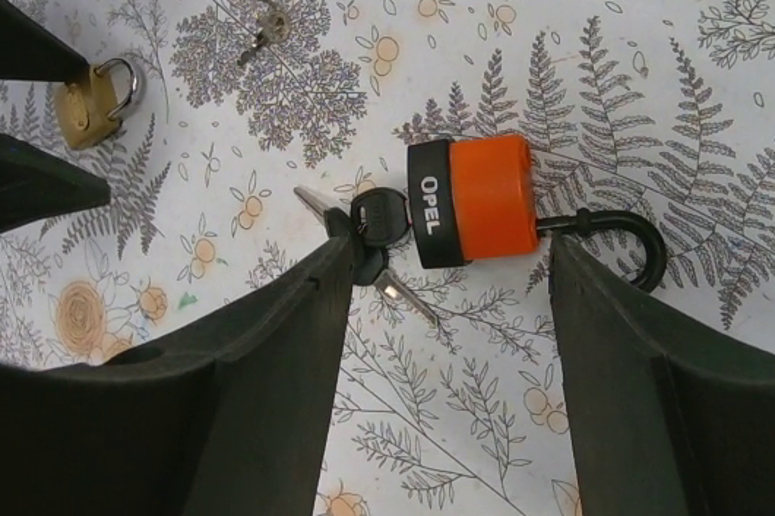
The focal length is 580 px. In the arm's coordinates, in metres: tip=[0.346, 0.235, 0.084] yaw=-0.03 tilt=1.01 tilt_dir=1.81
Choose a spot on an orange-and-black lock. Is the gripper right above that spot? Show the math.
Orange-and-black lock: at (473, 199)
Where the gripper would land: (510, 243)
Gap right in the image ≈ -0.011 m
Gap up in the image ≈ 0.016 m
Image right, in the arm's axes = (cos(yaw), sin(yaw)) = (cos(-0.03), sin(-0.03)) = (1.000, -0.030)
Image up, in the arm's axes = (-sin(yaw), cos(yaw)) = (0.030, 1.000)
Move = gap right * image right + gap up * image up = -0.011 * (1.000, -0.030) + 0.016 * (0.030, 1.000) = (-0.011, 0.016) m
Target = tip + move = (0.346, 0.235) + (-0.011, 0.016) = (0.335, 0.251) m
Length of the move = sqrt((-0.011)^2 + 0.016^2) = 0.019 m
Lined up (within 0.02 m)? 0.019 < 0.02, so yes
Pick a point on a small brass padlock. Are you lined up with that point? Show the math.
Small brass padlock: at (89, 110)
Where the gripper would land: (510, 243)
Gap right in the image ≈ -0.229 m
Gap up in the image ≈ 0.064 m
Image right, in the arm's axes = (cos(yaw), sin(yaw)) = (cos(-0.03), sin(-0.03)) = (1.000, -0.030)
Image up, in the arm's axes = (-sin(yaw), cos(yaw)) = (0.030, 1.000)
Move = gap right * image right + gap up * image up = -0.229 * (1.000, -0.030) + 0.064 * (0.030, 1.000) = (-0.227, 0.071) m
Target = tip + move = (0.346, 0.235) + (-0.227, 0.071) = (0.119, 0.306) m
Length of the move = sqrt((-0.227)^2 + 0.071^2) = 0.238 m
Lined up (within 0.02 m)? 0.238 >= 0.02, so no
